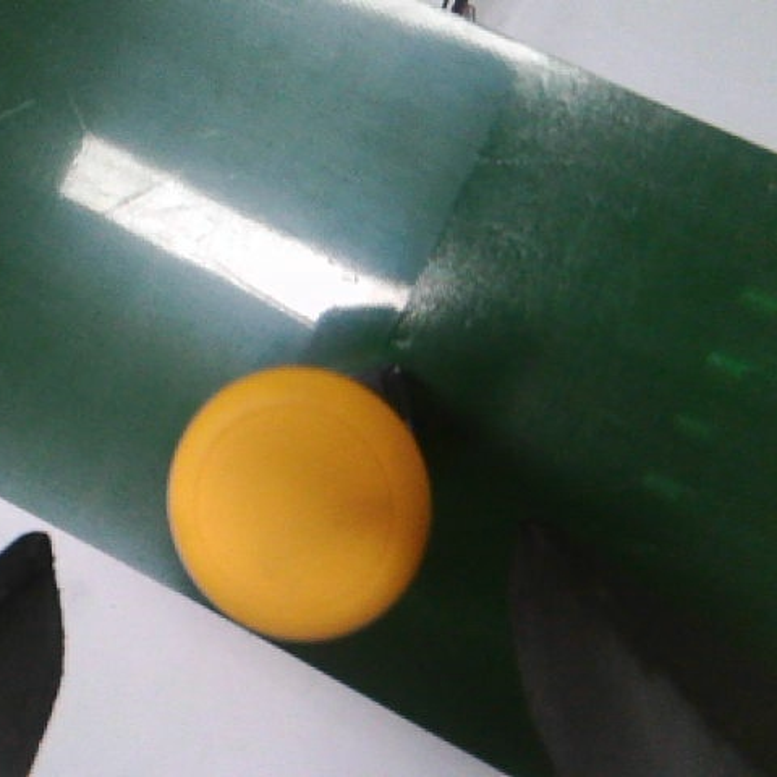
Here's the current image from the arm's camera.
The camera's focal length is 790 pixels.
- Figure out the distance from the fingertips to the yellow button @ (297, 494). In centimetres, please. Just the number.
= 1.6
